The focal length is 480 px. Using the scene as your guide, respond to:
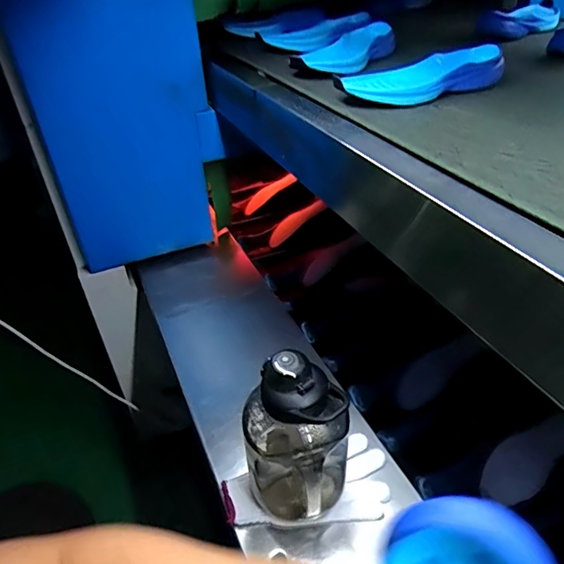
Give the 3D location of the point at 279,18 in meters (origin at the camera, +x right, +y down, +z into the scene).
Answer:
(-0.006, -0.559, 1.029)

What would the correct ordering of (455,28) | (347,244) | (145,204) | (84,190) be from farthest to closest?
(455,28) → (347,244) → (145,204) → (84,190)

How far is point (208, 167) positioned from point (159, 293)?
29.6 centimetres

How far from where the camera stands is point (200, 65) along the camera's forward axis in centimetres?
104.7

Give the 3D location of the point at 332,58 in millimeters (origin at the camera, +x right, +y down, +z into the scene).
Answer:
(86, -379, 822)

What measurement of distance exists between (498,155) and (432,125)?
104mm

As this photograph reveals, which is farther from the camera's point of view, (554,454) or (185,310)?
(185,310)

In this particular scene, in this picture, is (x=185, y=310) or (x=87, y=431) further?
(x=87, y=431)

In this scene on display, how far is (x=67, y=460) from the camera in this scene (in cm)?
147.1

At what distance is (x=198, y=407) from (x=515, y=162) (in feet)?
1.909

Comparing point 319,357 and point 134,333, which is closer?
point 319,357

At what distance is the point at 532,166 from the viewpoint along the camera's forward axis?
47.6 cm

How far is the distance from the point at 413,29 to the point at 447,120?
79.4 cm

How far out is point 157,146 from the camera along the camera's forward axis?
85.8cm

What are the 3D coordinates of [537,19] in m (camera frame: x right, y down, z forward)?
(0.515, -0.529, 0.977)

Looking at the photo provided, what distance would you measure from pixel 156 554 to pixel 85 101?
497 millimetres

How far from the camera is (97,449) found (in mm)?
1476

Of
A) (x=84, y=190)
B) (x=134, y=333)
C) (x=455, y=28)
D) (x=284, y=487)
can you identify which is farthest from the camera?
(x=455, y=28)

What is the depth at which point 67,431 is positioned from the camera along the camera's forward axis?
1.430m

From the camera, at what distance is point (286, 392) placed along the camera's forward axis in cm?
52.9

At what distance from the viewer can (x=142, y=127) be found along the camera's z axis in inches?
30.43

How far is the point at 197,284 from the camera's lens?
41.58 inches

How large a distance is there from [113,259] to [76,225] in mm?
137
